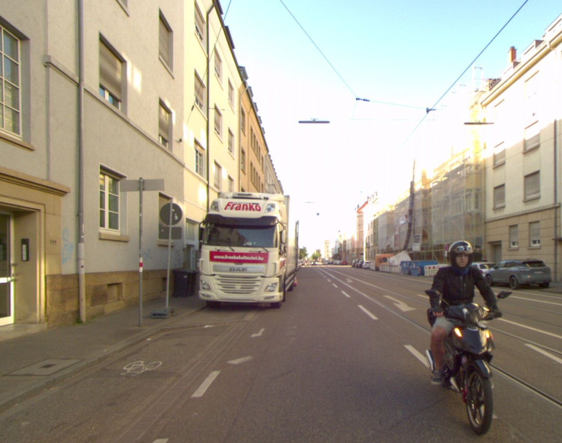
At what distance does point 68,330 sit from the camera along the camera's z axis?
8584 mm

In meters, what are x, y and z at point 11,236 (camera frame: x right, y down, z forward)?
(-5.04, 0.36, 7.89)

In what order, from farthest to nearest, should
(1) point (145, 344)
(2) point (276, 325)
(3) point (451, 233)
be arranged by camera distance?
(3) point (451, 233) > (2) point (276, 325) > (1) point (145, 344)

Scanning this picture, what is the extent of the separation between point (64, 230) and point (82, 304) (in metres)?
1.74

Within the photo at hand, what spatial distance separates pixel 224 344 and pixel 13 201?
4572mm

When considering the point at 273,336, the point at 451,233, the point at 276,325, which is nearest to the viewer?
the point at 273,336

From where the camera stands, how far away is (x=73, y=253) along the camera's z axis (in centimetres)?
906

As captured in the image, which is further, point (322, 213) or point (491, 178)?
point (322, 213)

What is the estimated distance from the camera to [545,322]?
835 centimetres

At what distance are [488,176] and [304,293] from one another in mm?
20523

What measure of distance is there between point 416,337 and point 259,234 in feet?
18.8

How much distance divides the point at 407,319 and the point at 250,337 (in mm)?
4242

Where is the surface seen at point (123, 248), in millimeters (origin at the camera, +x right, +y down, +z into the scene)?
(-4372, 849, 11345)

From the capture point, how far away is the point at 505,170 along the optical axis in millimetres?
26163

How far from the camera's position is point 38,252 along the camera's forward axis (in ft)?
26.1

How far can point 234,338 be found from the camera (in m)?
8.04

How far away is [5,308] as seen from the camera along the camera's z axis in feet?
27.0

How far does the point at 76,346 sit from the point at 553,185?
2475cm

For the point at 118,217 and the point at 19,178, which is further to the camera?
the point at 118,217

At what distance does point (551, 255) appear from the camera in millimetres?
20370

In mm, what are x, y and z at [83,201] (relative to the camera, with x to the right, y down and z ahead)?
(-4523, -390, 9598)

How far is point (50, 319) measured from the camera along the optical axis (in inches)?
320

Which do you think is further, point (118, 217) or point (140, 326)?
point (118, 217)
